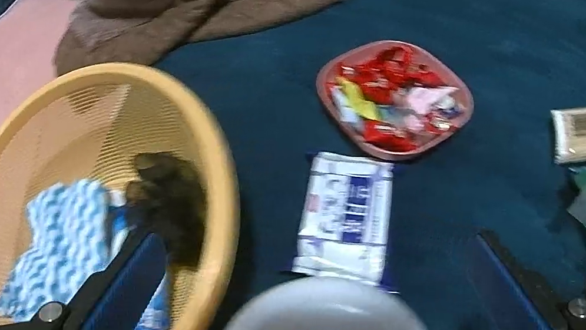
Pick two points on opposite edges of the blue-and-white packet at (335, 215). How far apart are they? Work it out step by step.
True span ≈ 7.2 cm
Opposite edges: (302, 210), (388, 225)
Span in the image = sqrt((388 - 302)^2 + (225 - 210)^2) = 87 px
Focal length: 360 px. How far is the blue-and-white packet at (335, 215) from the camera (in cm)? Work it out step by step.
Distance from the camera = focal length * true span / span in the image = 360 * 7.2 / 87 = 29.8 cm
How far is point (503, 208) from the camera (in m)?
0.31
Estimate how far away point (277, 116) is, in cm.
37.7
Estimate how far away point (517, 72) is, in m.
0.40
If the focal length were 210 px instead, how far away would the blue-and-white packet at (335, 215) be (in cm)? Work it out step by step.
Distance from the camera = focal length * true span / span in the image = 210 * 7.2 / 87 = 17.4 cm
